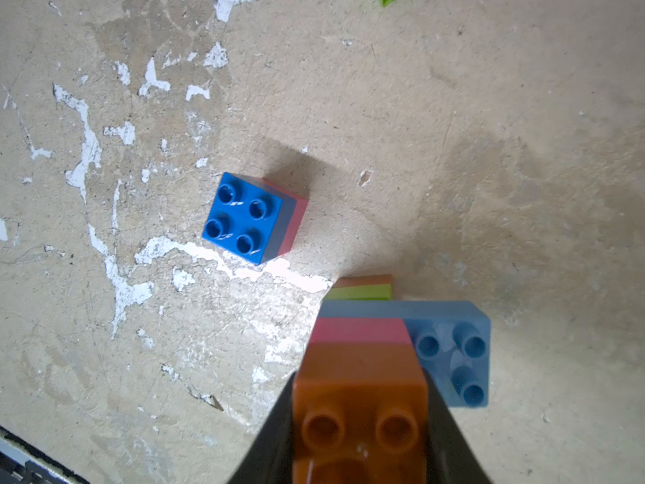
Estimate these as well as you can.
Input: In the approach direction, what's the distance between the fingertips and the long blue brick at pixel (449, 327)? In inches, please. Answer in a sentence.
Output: Depth-wise, along the approach, the long blue brick at pixel (449, 327) lies in front of the fingers by 0.7 inches.
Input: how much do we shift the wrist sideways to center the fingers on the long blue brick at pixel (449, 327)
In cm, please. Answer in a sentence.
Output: To line the gripper up with the long blue brick at pixel (449, 327), it needs to move 3.4 centimetres to the right.
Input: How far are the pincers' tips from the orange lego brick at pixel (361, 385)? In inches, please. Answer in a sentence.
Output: The gap from the gripper tips to the orange lego brick at pixel (361, 385) is around 1.2 inches.
